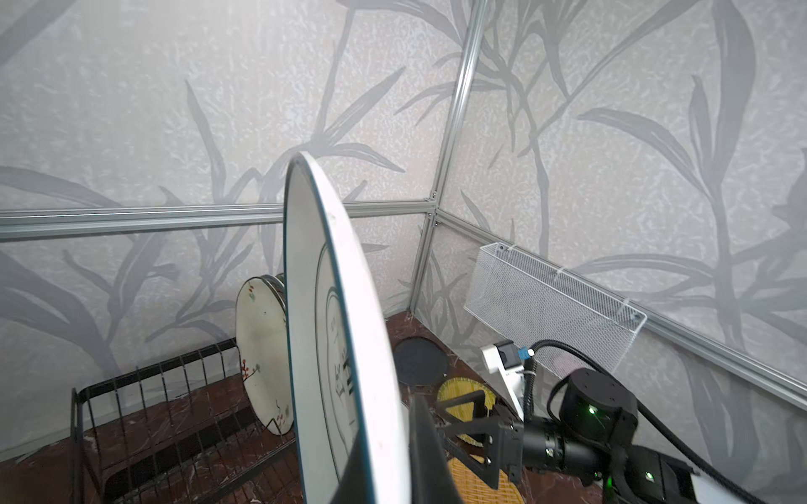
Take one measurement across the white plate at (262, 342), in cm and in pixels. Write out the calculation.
True size ≈ 20.5 cm
Edge pixels: (256, 277), (269, 430)
Apparent size = √((269 - 256)² + (430 - 277)²) = 154 px
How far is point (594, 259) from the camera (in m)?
0.64
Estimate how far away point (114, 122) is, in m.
0.43
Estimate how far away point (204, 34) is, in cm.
45.2
